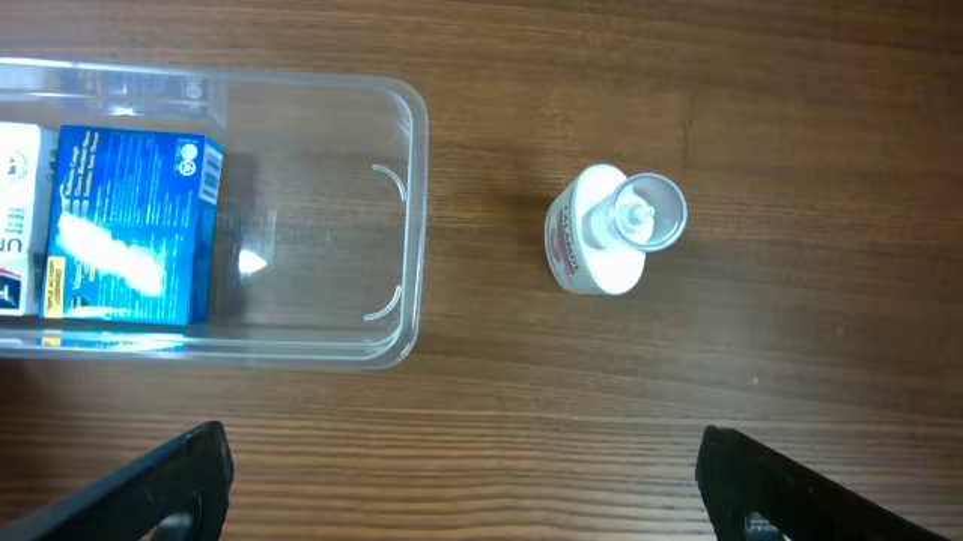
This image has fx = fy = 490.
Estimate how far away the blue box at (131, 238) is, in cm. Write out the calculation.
Physical size ≈ 10.8 cm
Edge pixels: (124, 320), (141, 132)
Apparent size = √((141 - 124)² + (320 - 132)²) = 189 px
Distance from the camera = focal length × physical size / apparent size = 490 × 10.8 / 189 = 28.0 cm
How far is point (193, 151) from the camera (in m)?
0.278
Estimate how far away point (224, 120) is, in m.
0.317
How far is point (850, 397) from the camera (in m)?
0.323
